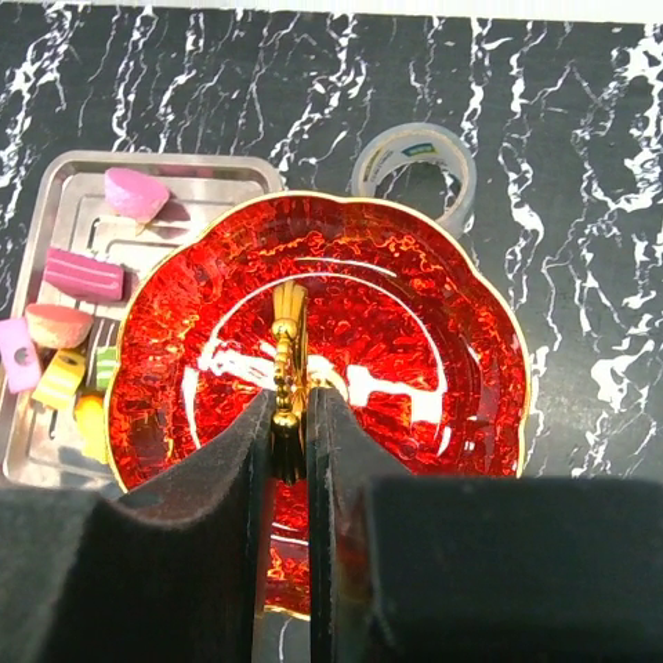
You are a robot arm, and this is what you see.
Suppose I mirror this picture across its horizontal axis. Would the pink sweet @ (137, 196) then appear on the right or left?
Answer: left
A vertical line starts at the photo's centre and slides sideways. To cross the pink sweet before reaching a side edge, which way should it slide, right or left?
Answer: left
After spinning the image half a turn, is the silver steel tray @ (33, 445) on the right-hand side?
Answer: yes
